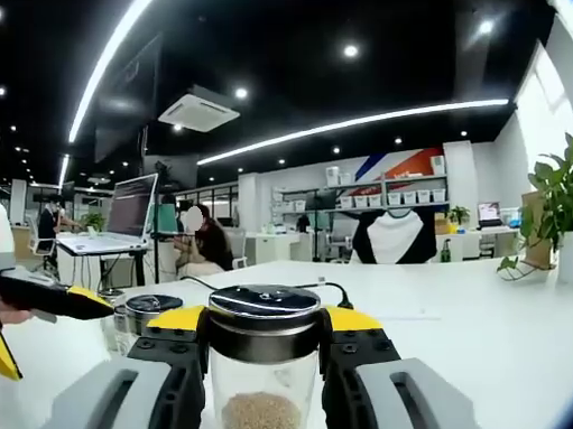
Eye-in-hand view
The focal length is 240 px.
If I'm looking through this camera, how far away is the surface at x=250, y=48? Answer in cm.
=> Its depth is about 224.8 centimetres.
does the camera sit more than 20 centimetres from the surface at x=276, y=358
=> No.
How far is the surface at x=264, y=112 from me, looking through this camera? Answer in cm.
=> Estimated at 380.2 centimetres.
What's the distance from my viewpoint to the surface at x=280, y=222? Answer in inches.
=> Around 229.4 inches.
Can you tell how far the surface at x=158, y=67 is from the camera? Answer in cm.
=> That's 55.7 centimetres.
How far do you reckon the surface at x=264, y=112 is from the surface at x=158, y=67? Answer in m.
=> Best guess: 3.494 metres.
